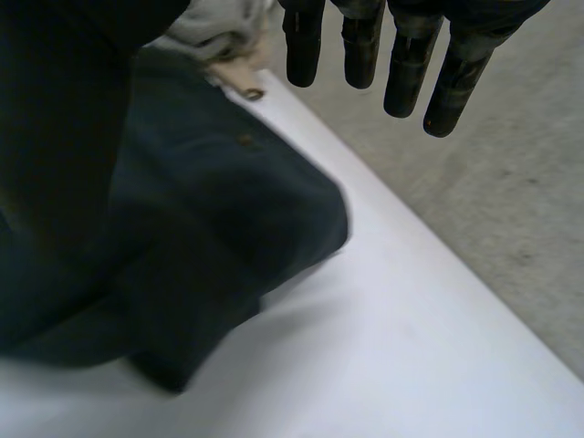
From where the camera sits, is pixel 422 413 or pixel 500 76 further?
pixel 500 76

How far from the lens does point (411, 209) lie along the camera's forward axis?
0.676 meters

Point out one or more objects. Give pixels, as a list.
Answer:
- garment [183,210]

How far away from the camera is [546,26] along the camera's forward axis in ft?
1.789

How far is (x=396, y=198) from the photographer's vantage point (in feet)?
2.227

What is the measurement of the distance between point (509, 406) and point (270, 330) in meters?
0.258

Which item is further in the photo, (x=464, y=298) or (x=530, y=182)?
(x=530, y=182)

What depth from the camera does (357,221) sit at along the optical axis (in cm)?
45.2

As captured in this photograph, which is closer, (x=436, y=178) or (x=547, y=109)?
(x=547, y=109)

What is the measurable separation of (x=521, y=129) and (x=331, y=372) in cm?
53.6

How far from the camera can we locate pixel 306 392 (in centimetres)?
20.5

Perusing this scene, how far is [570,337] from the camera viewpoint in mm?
528

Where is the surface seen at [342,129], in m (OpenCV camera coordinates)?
(0.115, -0.186, 0.769)

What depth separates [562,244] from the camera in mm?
534

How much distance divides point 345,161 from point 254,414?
1.746 ft

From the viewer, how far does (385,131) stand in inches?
27.93

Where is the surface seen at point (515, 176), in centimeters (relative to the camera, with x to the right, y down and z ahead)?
(36.2, -6.3, 57.1)

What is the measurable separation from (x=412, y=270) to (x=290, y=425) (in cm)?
29.9
